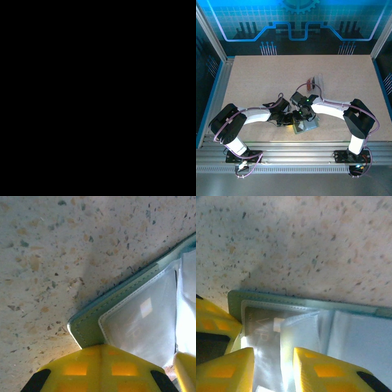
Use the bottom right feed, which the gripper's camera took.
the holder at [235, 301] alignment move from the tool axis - 2.9 centimeters left and 1.4 centimeters up
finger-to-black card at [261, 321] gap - 3.2 centimeters
